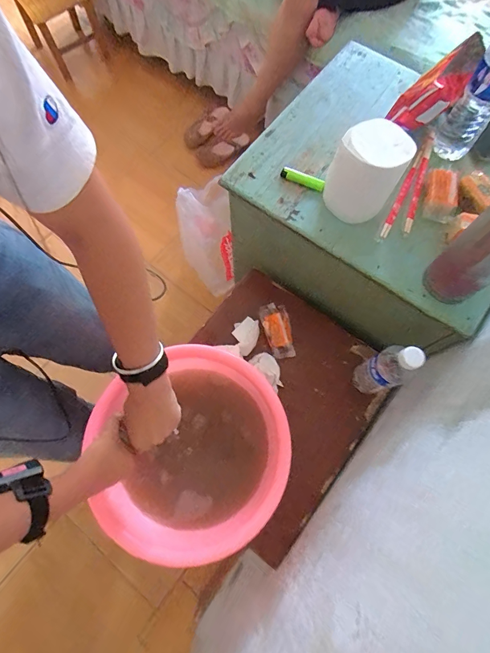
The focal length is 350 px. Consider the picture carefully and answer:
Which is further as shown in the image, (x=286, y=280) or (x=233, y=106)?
(x=233, y=106)

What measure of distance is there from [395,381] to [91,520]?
1008 millimetres

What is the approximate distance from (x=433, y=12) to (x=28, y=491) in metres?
1.528

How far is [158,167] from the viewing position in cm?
158.1

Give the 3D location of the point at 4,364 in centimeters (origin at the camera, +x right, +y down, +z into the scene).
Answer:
(-39.6, 6.2, 57.4)

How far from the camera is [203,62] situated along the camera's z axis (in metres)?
1.450

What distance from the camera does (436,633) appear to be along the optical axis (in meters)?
0.246

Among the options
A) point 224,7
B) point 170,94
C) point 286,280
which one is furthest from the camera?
point 170,94

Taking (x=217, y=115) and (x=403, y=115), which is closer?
(x=403, y=115)

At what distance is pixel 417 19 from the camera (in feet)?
3.452

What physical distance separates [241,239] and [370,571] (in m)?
0.617

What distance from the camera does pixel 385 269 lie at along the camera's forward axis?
56.7cm

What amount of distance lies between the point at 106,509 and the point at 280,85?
4.761ft

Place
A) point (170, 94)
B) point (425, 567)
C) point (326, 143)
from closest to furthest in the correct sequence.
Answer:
point (425, 567) → point (326, 143) → point (170, 94)

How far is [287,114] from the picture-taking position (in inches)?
26.59

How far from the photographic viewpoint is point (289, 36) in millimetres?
1161

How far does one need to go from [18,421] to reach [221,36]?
1.476 metres

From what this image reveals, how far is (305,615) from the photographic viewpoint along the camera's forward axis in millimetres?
425

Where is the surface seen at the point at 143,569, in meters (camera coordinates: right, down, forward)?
(-0.301, 0.720, 1.034)

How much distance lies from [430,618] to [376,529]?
0.534 ft

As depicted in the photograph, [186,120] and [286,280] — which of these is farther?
[186,120]

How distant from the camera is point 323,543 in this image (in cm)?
52.2

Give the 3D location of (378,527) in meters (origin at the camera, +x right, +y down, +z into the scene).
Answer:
(0.159, 0.240, 0.417)
